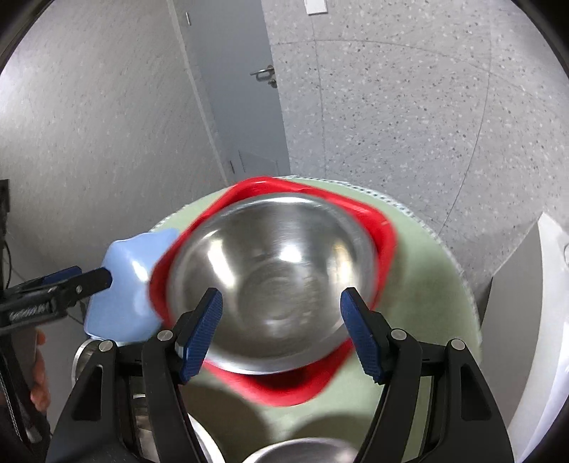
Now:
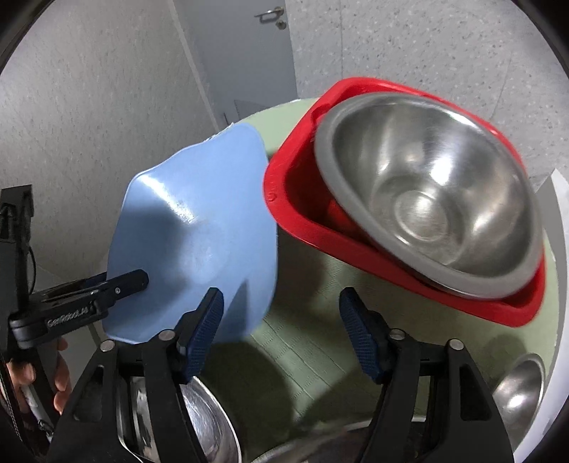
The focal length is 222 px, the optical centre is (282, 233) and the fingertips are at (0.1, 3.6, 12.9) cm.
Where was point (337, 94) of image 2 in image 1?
[220, 204]
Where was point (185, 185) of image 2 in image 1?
[142, 257]
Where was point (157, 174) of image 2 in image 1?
[126, 245]
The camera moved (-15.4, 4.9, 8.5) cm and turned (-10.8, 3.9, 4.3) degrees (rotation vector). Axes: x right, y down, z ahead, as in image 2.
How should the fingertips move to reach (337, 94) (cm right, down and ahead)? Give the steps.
Match in image 1: (220, 204)
Lens distortion: too large to triangulate
Depth by eye ~ 16.9 cm
Right of the camera ~ 5.0 cm
Down from the camera ~ -12.6 cm
From the fingertips = (right, down, depth) - fingertips = (5.0, -12.6, 16.9) - (0.1, 3.6, 12.9) = (4.9, -16.2, 4.0) cm
Between the fingers? no
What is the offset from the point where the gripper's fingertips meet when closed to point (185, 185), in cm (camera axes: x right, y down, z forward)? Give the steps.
Match in image 1: (142, 257)
Lens distortion: too large to triangulate
Depth by eye ~ 19.7 cm
Right of the camera ~ -9.4 cm
Down from the camera ~ -4.6 cm
From the fingertips = (right, down, depth) - fingertips = (-9.4, -4.6, 19.7) - (0.1, 3.6, 12.9) = (-9.5, -8.2, 6.8) cm
Between the fingers? no
